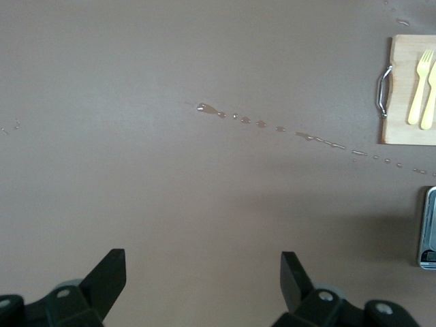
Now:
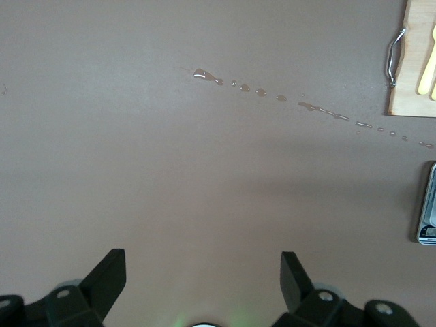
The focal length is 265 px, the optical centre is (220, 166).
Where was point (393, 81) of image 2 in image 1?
[384, 112]
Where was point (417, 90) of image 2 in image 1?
[407, 121]
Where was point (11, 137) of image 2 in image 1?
[20, 169]
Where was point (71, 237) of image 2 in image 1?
[75, 267]
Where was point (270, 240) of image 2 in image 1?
[274, 267]
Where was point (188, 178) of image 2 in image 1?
[192, 207]
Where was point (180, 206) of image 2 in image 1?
[184, 234]
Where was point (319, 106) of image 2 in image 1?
[317, 136]
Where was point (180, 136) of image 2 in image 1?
[184, 166]
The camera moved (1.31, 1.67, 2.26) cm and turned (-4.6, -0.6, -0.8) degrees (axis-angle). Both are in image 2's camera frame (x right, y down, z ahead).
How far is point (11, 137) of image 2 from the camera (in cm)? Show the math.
Match in image 1: (20, 169)
Lens distortion: small
With the camera's turn undone = (20, 169) rotated by (4.6, 0.6, 0.8) degrees = (24, 145)
Disparity in x = 24 - 11 = 13 px
Pixels from centre = 24 - 220 = -196 px
Depth = (focal length · move right - pixels from centre · move ahead) / disparity = (265 · 1.31 - (-196) · 2.26) / 13 = (347.15 - (-442.96)) / 13 = 790.11 / 13 = 60.8 cm
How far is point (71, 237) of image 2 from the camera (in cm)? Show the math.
Match in image 1: (75, 267)
Lens distortion: small
With the camera's turn undone = (75, 267) rotated by (4.6, 0.6, 0.8) degrees = (81, 241)
Disparity in x = 81 - 71 = 10 px
Pixels from centre = 81 - 220 = -139 px
Depth = (focal length · move right - pixels from centre · move ahead) / disparity = (265 · 1.31 - (-139) · 2.26) / 10 = (347.15 - (-314.14)) / 10 = 661.29 / 10 = 66.1 cm
